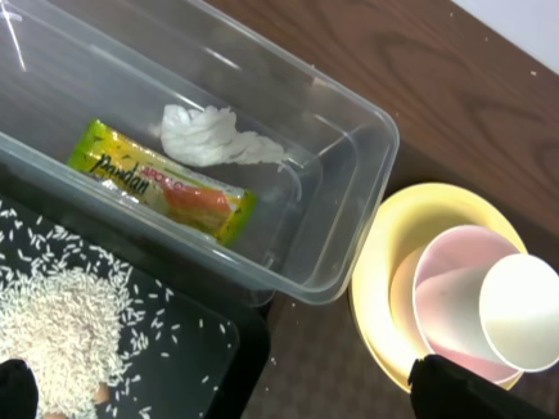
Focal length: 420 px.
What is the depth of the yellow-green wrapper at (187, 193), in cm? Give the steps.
True size ~ 13.4 cm
Opposite edges: (80, 140), (246, 223)
Size in the image = sqrt((246 - 80)**2 + (223 - 140)**2) = 186 px
Distance = focal length * true size / size in the image = 420 * 13.4 / 186 = 30.3 cm
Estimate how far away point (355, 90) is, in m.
0.388
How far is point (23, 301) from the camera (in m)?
0.285
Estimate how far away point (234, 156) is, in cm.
31.9
